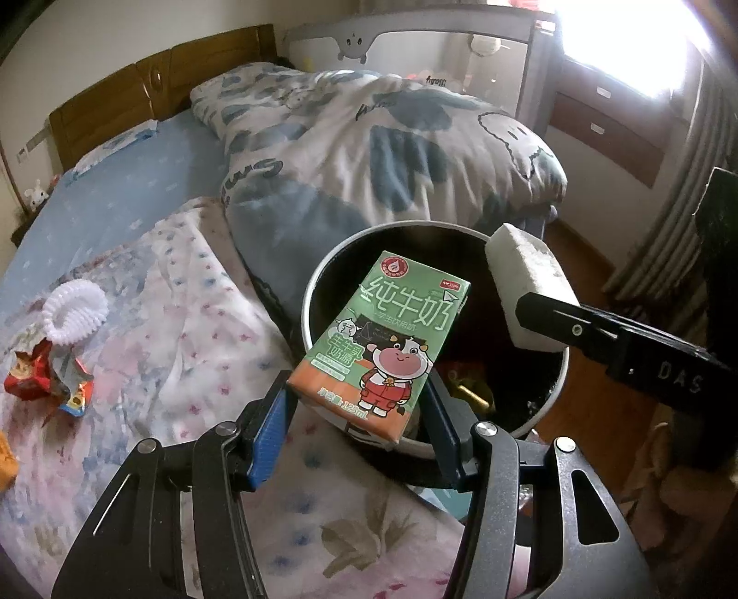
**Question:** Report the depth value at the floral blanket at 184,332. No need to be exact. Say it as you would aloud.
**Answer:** twenty centimetres

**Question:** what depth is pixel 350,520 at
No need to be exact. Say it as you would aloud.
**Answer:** twelve centimetres

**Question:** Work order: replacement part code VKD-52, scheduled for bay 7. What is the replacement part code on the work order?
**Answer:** VKD-52.

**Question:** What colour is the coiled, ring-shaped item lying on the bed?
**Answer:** White.

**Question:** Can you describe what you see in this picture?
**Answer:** My gripper is holding a green and orange milk carton with a cartoon cow over a dark round bin, beside a bed with patterned bedding and a few wrappers on it.

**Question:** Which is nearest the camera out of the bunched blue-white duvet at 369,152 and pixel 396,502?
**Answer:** pixel 396,502

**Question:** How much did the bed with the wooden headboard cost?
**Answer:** I can't tell from the photo.

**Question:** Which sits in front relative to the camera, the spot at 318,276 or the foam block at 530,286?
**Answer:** the foam block

